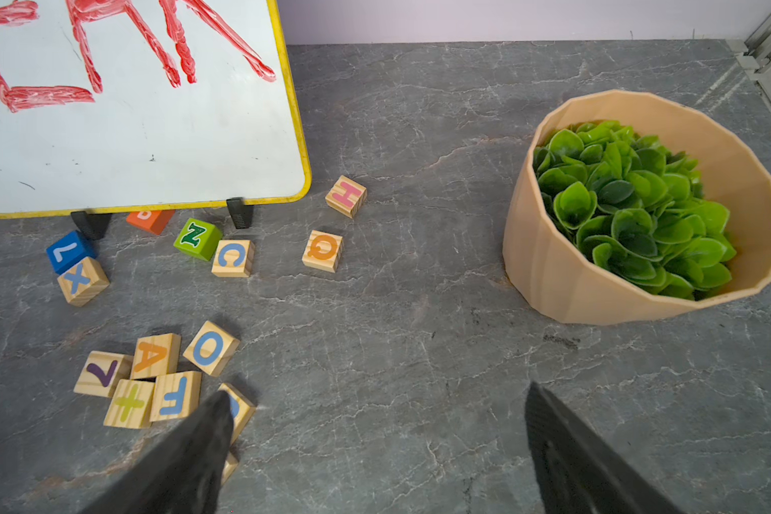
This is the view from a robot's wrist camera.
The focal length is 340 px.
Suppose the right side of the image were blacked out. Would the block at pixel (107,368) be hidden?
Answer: no
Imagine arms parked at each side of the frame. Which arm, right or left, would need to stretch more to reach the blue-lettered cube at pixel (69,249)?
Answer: right
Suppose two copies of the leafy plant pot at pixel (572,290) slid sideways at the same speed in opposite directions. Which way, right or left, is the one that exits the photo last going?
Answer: left
